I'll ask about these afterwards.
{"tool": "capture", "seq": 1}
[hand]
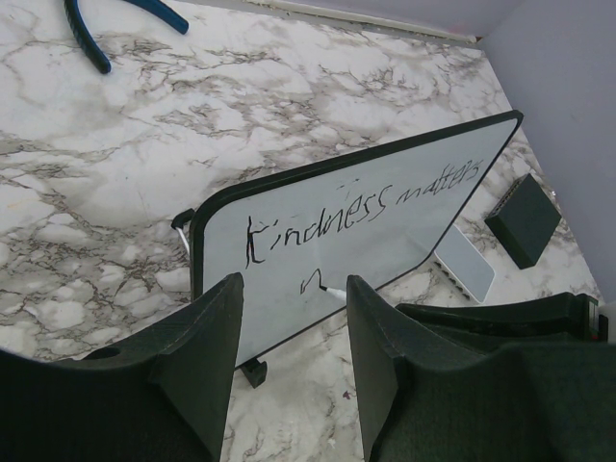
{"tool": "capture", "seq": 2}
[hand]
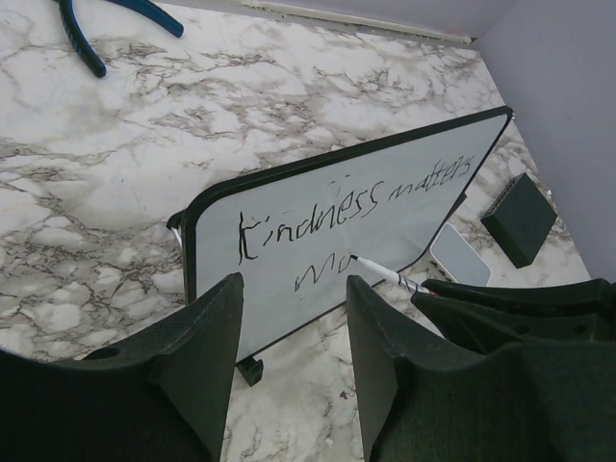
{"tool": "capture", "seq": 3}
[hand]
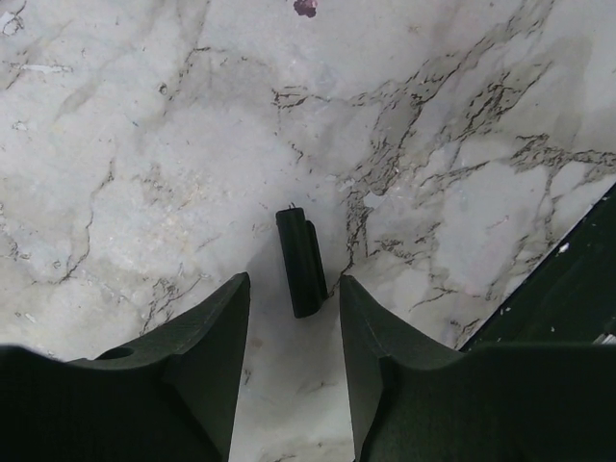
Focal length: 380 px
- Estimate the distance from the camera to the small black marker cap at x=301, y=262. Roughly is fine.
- approx. 147 millimetres
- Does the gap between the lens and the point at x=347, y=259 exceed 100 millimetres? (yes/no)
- yes
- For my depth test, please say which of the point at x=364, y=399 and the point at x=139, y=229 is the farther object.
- the point at x=139, y=229
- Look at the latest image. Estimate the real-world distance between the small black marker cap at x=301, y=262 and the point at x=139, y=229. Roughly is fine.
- approx. 65 millimetres
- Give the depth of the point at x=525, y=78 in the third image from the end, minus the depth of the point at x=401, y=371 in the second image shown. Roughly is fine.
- 711 millimetres
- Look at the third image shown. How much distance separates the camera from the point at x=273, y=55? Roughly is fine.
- approx. 138 millimetres
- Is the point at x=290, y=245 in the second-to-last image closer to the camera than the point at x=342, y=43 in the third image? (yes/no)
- no
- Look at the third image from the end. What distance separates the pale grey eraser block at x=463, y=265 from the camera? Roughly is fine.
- approx. 504 millimetres
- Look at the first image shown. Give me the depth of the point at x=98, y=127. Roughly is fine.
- approx. 357 millimetres
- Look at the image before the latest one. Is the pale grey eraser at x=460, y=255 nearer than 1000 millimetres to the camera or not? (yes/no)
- yes
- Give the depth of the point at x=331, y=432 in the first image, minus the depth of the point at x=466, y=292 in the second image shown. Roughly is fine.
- 83 millimetres
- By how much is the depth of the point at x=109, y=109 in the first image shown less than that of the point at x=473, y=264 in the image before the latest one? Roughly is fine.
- 152 millimetres
